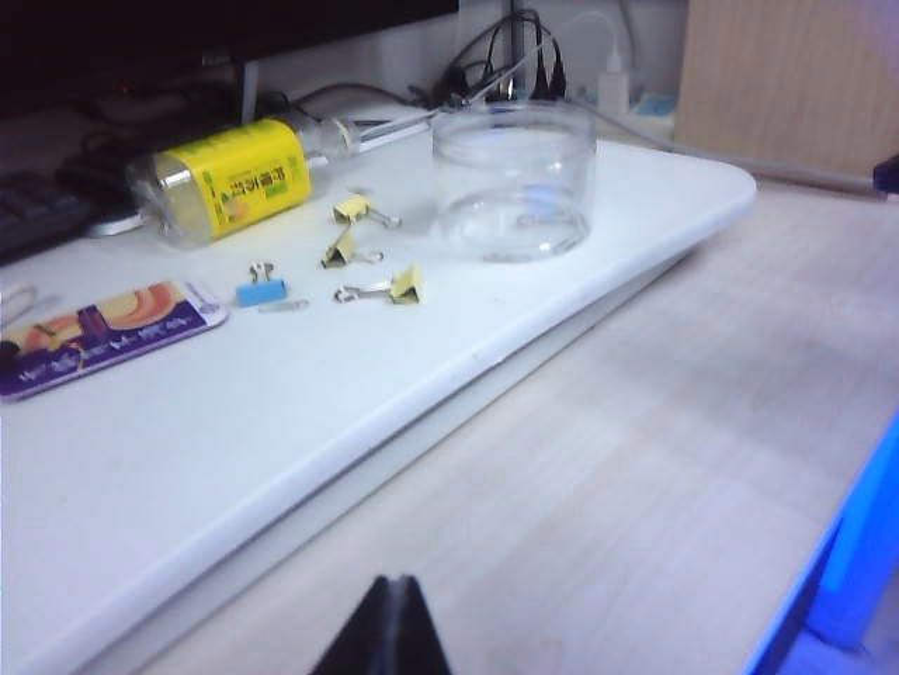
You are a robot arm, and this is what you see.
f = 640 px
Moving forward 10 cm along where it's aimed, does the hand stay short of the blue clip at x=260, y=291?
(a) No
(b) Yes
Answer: b
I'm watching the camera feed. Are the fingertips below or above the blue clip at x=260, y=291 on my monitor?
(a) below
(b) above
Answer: a
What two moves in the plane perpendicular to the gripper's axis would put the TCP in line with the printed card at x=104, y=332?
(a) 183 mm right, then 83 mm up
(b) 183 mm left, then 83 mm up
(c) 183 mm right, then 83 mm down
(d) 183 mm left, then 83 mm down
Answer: d
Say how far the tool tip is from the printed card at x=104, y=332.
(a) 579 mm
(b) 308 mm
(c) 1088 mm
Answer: b
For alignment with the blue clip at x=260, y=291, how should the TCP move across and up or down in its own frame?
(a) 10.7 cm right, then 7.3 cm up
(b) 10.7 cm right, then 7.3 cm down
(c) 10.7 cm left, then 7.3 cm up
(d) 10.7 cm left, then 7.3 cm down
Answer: d
